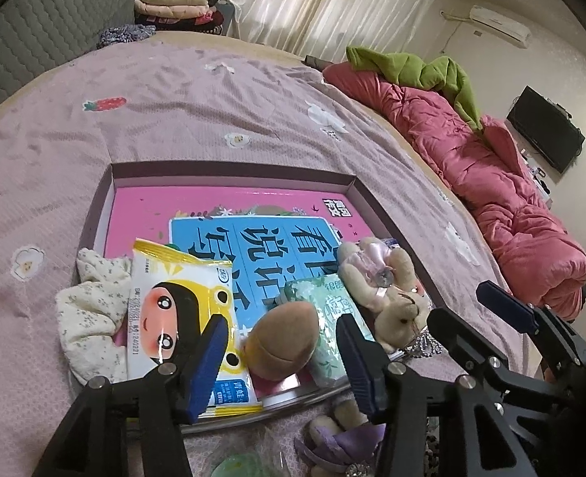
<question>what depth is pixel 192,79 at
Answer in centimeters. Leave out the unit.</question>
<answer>40.6</answer>
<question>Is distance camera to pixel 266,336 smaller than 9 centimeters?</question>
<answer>No</answer>
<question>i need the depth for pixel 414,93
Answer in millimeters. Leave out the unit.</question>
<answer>778</answer>
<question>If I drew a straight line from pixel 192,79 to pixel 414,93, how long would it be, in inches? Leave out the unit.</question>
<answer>31.7</answer>
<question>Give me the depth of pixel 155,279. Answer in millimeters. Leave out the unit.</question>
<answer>133</answer>
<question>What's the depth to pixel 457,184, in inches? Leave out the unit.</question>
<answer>25.7</answer>
